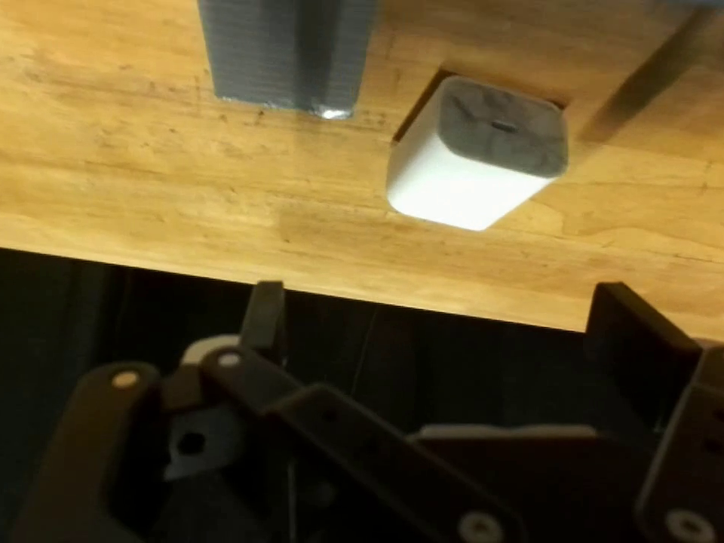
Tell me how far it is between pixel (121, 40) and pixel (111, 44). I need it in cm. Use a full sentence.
Taking depth into account, pixel (121, 40) and pixel (111, 44) are 0.5 centimeters apart.
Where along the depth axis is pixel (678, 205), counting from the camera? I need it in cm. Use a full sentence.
From the viewpoint of this photo, pixel (678, 205) is 22.7 centimeters away.
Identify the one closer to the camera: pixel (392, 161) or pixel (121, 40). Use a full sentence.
Of pixel (392, 161) and pixel (121, 40), the shallower in depth is pixel (121, 40).
